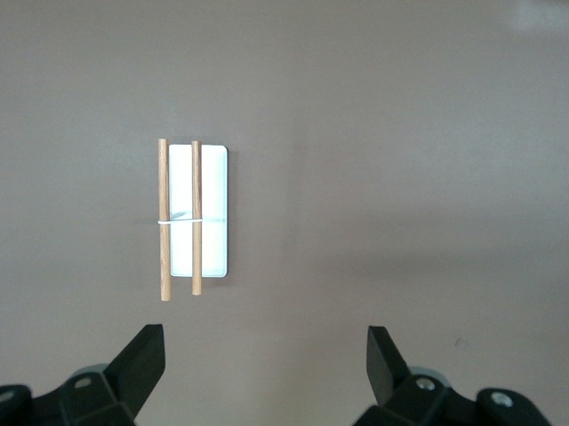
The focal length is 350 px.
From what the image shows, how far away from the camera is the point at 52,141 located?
61.4cm

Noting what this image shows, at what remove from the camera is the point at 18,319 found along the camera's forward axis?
64.6cm

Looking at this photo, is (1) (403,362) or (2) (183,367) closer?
(1) (403,362)

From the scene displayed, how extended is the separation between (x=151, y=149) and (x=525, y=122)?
67.9 cm

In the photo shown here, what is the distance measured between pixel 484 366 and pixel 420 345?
13.5 cm

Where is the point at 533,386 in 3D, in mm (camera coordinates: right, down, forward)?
(485, 334, 672)

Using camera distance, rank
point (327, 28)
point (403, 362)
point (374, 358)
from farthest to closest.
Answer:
point (327, 28)
point (374, 358)
point (403, 362)

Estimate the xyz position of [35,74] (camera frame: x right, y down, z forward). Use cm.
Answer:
(-44.4, -25.0, 60.2)

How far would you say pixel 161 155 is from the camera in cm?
49.3

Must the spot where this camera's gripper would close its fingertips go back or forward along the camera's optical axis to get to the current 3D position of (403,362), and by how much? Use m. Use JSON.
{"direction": "back", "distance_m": 0.046}

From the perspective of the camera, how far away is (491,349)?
66.4cm

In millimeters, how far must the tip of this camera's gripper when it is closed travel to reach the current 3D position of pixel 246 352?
537

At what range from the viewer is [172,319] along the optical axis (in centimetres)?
65.0

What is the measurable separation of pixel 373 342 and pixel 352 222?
19.72 inches

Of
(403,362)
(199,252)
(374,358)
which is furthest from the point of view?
(199,252)

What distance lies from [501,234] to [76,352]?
2.746 ft

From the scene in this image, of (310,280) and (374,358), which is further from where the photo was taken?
(310,280)

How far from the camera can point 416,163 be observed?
0.626 metres

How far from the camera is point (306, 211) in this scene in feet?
2.073

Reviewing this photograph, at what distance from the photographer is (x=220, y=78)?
606mm

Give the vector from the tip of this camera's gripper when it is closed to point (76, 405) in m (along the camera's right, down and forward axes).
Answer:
(-0.050, -0.008, -0.066)

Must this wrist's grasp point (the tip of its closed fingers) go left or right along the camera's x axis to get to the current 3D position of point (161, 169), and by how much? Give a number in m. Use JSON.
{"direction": "left", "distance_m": 0.172}

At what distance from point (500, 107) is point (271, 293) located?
0.538 metres

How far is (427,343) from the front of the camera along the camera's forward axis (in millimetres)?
661

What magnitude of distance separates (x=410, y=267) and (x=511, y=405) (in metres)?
0.578

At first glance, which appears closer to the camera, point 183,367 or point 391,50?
point 391,50

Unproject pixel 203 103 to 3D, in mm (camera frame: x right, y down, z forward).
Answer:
(-149, -202, 610)
